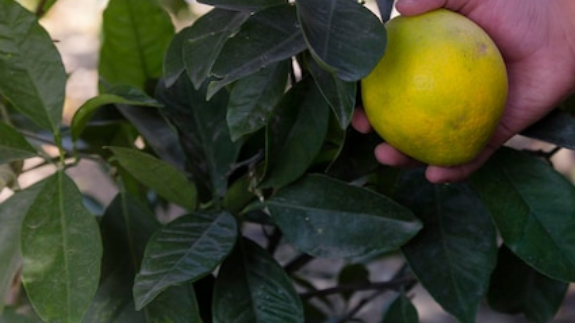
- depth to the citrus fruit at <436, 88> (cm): 69.7
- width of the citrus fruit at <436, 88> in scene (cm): 7.2
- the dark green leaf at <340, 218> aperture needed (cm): 3.6
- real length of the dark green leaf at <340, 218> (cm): 7.5
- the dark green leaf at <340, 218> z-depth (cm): 73.4
